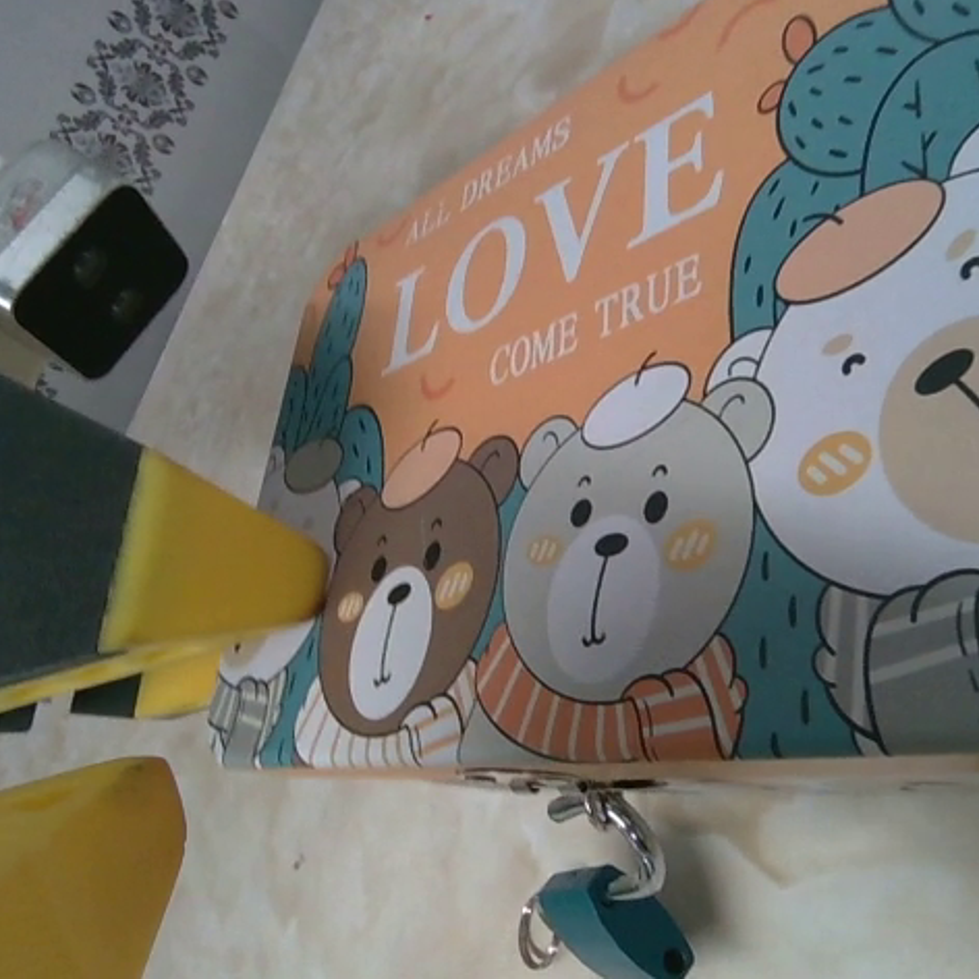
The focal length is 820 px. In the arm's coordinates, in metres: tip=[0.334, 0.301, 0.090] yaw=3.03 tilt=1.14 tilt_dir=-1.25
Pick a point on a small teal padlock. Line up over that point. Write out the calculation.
Small teal padlock: pixel (612, 932)
Going straight down, the gripper lands at: (880, 849)
Gap right in the image ≈ -0.040 m
Gap up in the image ≈ -0.013 m
Image right, in the arm's axes = (cos(yaw), sin(yaw)) = (cos(3.03), sin(3.03)) = (-0.994, 0.111)
Image up, in the arm's axes = (-sin(yaw), cos(yaw)) = (-0.111, -0.994)
Move = gap right × image right + gap up × image up = -0.040 × (-0.994, 0.111) + (-0.013) × (-0.111, -0.994) = (0.041, 0.008) m
Goal = tip + move = (0.334, 0.301) + (0.041, 0.008) = (0.375, 0.309) m
Distance to move = √(0.041² + 0.008²) = 0.042 m
Lined up to begin with (within 0.02 m)? 0.042 ≥ 0.02, so no
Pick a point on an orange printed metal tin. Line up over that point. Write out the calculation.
Orange printed metal tin: pixel (745, 399)
Going straight down, the gripper lands at: (880, 849)
Gap right in the image ≈ 0.024 m, after correcting for the viewing angle (in raw pixels, the point is left of the landing spot)
Gap up in the image ≈ 0.046 m
Image right, in the arm's axes = (cos(yaw), sin(yaw)) = (cos(3.03), sin(3.03)) = (-0.994, 0.111)
Image up, in the arm's axes = (-sin(yaw), cos(yaw)) = (-0.111, -0.994)
Move = gap right × image right + gap up × image up = 0.024 × (-0.994, 0.111) + 0.046 × (-0.111, -0.994) = (-0.029, -0.043) m
Goal = tip + move = (0.334, 0.301) + (-0.029, -0.043) = (0.305, 0.258) m
Distance to move = √((-0.029)² + (-0.043)²) = 0.052 m
Lined up to begin with (within 0.02 m)? 0.052 ≥ 0.02, so no
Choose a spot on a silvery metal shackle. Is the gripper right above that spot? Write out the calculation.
Silvery metal shackle: pixel (635, 832)
Going straight down, the gripper lands at: (880, 849)
Gap right in the image ≈ -0.039 m
Gap up in the image ≈ 0.004 m
Image right, in the arm's axes = (cos(yaw), sin(yaw)) = (cos(3.03), sin(3.03)) = (-0.994, 0.111)
Image up, in the arm's axes = (-sin(yaw), cos(yaw)) = (-0.111, -0.994)
Move = gap right × image right + gap up × image up = -0.039 × (-0.994, 0.111) + 0.004 × (-0.111, -0.994) = (0.038, -0.008) m
Goal = tip + move = (0.334, 0.301) + (0.038, -0.008) = (0.372, 0.293) m
Distance to move = √(0.038² + (-0.008)²) = 0.039 m
Lined up (within 0.02 m)? 0.039 ≥ 0.02, so no
